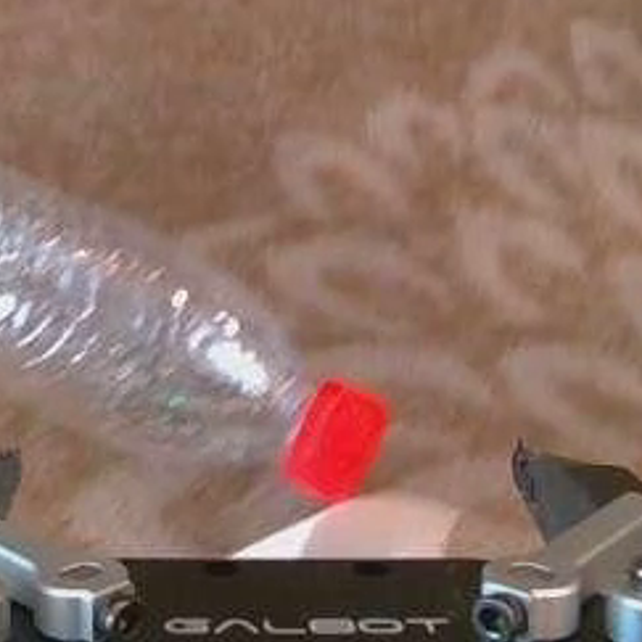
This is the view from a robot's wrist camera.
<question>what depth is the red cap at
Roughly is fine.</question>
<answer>approximately 0.28 metres</answer>
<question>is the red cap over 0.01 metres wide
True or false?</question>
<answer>true</answer>
